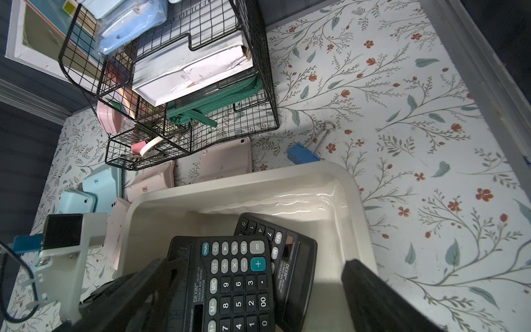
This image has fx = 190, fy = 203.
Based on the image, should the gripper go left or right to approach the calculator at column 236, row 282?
left

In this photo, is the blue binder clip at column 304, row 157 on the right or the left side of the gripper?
right

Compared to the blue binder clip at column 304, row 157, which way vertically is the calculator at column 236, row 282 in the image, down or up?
down

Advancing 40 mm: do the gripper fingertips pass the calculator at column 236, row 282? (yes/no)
No

